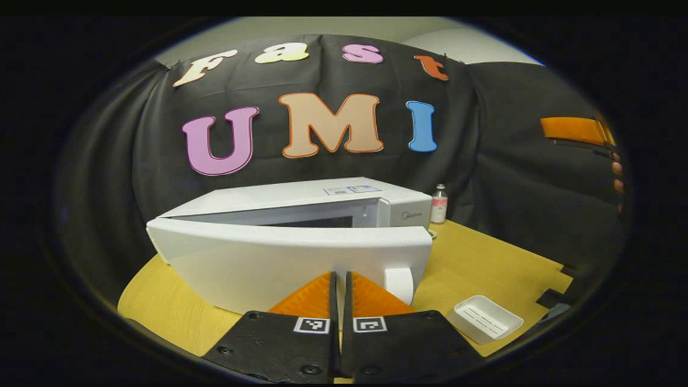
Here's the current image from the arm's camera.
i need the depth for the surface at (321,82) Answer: Approx. 23.2 inches.
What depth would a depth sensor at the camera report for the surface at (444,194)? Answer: Approx. 26.2 inches.
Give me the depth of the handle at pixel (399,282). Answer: Approx. 5.4 inches.
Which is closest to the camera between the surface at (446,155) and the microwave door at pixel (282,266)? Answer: The microwave door at pixel (282,266).
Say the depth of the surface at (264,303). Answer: Approx. 6.9 inches.
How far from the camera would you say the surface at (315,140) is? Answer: Approx. 25.0 inches.
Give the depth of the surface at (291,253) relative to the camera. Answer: Approx. 5.4 inches.
